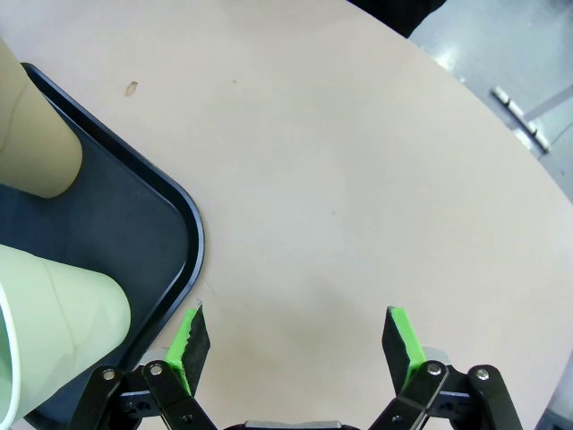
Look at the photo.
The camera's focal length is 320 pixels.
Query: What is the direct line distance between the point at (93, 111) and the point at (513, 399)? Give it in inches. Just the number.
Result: 20.6
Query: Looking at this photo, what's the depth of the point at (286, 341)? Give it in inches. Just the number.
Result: 9.6
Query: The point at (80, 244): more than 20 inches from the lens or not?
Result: No
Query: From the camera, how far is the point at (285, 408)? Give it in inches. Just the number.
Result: 9.2
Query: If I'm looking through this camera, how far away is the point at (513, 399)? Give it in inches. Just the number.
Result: 10.1
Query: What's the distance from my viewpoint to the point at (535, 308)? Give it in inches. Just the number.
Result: 10.8
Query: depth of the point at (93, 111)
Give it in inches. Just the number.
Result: 9.9
